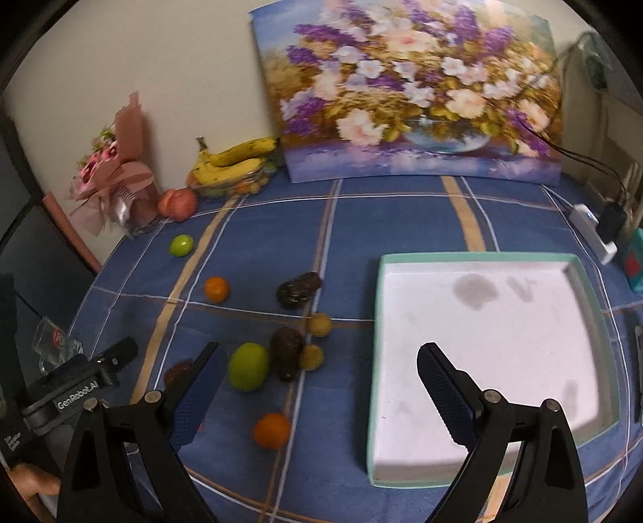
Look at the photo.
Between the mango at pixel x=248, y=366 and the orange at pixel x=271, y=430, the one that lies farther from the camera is the mango.
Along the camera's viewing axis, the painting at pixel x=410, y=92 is 31 cm out.
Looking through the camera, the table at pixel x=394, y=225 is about 33 cm away.
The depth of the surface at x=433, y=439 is 16 cm.
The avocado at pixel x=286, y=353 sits 23 cm from the camera.
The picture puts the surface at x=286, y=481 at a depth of 16 cm.
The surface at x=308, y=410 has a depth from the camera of 21 cm.
